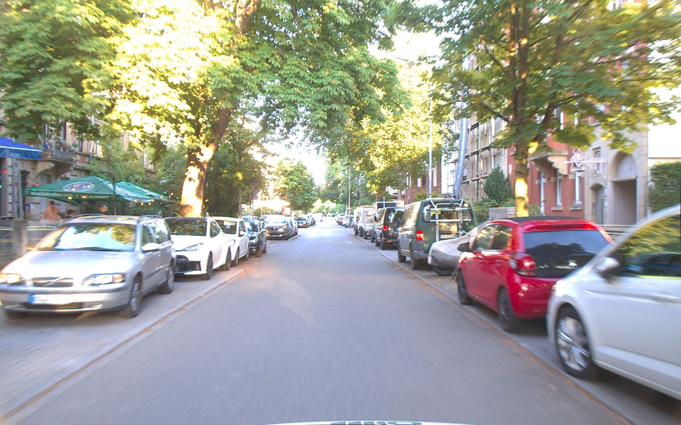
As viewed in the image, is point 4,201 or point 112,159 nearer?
point 4,201

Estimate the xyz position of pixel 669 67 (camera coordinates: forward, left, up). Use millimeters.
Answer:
(10895, -6152, 2563)

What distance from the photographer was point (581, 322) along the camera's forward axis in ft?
18.0

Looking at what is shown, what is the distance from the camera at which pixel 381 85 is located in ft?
67.8

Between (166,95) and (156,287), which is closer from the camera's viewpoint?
(156,287)

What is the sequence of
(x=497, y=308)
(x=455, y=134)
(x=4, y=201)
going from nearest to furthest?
(x=497, y=308) < (x=4, y=201) < (x=455, y=134)

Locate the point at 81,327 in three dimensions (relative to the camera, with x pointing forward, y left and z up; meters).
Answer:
(7.61, 3.51, -1.51)

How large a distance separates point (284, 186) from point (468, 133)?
4133cm

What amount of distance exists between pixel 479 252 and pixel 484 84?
7115 mm

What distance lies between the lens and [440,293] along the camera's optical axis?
37.3 ft

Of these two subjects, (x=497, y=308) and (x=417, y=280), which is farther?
(x=417, y=280)

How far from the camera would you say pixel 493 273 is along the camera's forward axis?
8136 mm

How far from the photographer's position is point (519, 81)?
40.8ft

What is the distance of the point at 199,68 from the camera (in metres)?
15.2

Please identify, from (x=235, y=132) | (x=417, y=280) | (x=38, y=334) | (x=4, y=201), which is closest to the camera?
(x=38, y=334)

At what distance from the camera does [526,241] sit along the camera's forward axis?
7.41 metres

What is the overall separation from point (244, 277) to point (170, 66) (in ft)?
18.3

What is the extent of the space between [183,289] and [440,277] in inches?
243

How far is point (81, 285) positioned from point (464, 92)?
10.3m

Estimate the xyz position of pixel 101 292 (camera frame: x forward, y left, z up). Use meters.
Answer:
(7.69, 3.28, -1.07)

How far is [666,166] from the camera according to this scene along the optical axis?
64.7 ft

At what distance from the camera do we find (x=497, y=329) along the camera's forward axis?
25.2ft

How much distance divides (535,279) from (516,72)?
836 centimetres
